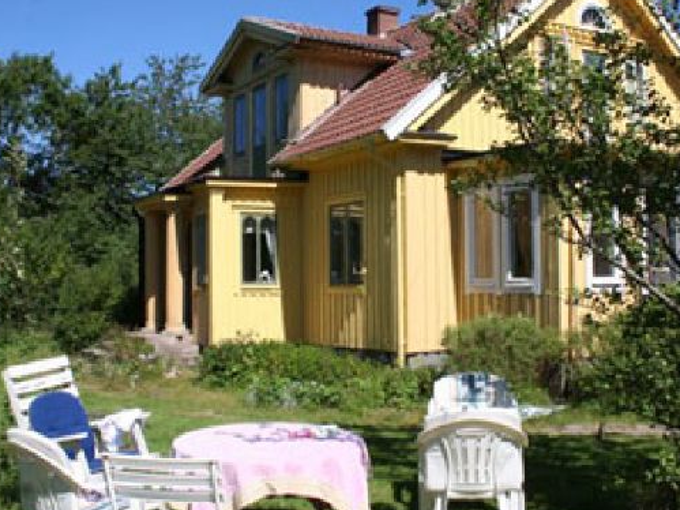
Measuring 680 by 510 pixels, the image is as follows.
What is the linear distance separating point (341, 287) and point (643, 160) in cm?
1042

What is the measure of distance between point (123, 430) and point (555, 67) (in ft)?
13.0

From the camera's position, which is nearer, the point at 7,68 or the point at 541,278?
the point at 541,278

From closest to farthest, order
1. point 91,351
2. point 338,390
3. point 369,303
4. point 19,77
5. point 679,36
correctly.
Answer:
point 679,36, point 338,390, point 369,303, point 91,351, point 19,77

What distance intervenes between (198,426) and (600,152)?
6609mm

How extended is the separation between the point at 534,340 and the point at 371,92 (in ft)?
20.2

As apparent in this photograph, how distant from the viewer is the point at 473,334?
475 inches

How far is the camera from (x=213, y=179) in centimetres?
1568

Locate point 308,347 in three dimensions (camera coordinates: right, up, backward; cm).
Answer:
(-52, -153, -1475)

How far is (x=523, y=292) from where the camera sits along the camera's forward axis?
13015 mm

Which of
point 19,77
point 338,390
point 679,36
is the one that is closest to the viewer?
point 679,36

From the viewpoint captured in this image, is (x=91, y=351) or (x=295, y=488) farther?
(x=91, y=351)

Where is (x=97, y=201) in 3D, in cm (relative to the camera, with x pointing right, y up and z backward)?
(-1049, 233, -3853)

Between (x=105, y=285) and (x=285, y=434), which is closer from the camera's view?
(x=285, y=434)

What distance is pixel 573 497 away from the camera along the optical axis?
712 centimetres

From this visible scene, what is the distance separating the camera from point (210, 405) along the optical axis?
1216 cm

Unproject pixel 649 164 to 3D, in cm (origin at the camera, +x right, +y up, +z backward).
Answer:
(178, 52, -506)

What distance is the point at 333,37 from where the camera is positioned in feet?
53.5

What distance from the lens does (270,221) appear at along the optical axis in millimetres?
16338

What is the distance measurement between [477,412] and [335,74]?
487 inches

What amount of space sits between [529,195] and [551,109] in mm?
8370

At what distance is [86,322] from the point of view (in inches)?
724

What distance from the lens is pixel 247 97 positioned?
18484 mm
